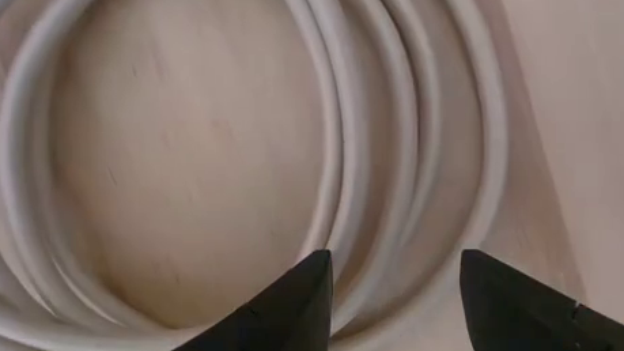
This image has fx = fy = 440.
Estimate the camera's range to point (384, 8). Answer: 12.0 centimetres.
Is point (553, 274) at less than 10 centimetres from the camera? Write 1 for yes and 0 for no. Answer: 0
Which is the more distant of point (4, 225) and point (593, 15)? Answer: Point (4, 225).
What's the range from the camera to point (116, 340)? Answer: 12.7 centimetres.
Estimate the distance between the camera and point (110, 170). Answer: 13.6 centimetres.
